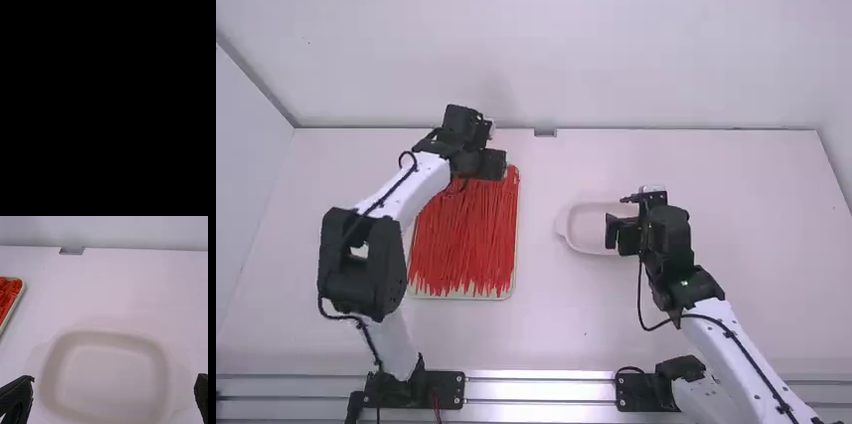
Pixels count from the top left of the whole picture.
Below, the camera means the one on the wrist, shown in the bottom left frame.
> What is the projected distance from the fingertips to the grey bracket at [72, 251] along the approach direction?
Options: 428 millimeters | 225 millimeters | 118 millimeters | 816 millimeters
428 millimeters
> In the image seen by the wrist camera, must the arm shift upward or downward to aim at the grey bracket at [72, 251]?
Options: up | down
up
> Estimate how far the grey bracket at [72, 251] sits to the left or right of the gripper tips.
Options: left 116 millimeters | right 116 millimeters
left 116 millimeters
